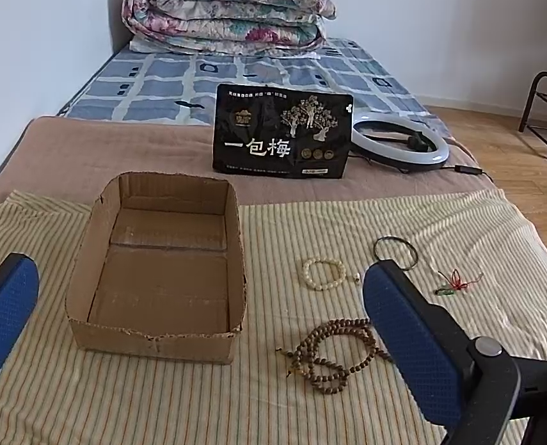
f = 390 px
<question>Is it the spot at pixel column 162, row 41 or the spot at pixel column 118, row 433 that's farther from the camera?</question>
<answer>The spot at pixel column 162, row 41</answer>
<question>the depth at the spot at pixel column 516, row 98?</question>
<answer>2044 millimetres</answer>
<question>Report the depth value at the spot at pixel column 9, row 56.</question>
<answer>546 millimetres</answer>
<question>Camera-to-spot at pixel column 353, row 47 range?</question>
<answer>1586 millimetres</answer>
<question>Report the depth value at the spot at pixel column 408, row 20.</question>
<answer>1713 millimetres</answer>
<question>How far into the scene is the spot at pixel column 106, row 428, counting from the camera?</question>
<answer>309 millimetres</answer>
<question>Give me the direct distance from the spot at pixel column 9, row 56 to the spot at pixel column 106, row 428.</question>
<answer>634 millimetres</answer>
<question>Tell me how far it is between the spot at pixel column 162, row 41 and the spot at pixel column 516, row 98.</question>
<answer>2106 millimetres</answer>
